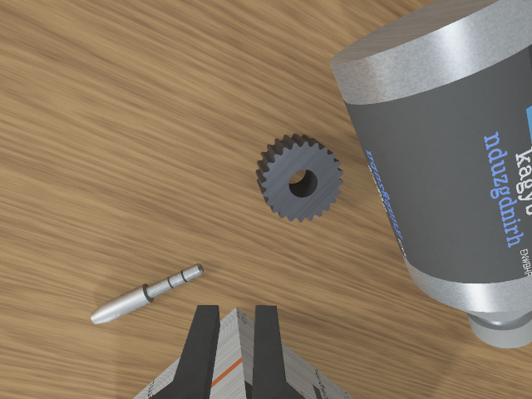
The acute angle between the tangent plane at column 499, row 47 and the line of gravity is 88 degrees.
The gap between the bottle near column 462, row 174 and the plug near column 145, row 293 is 93 mm.
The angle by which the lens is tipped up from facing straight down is 22 degrees.
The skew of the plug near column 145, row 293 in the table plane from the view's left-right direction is 24 degrees.
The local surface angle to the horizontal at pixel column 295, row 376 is 90 degrees.
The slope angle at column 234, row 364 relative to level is 90 degrees.
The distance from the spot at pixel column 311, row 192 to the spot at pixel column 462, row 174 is 62 mm.
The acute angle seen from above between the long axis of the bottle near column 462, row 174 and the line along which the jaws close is 64 degrees.
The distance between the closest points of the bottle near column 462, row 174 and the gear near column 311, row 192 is 10 mm.
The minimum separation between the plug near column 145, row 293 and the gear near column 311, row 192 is 48 mm.
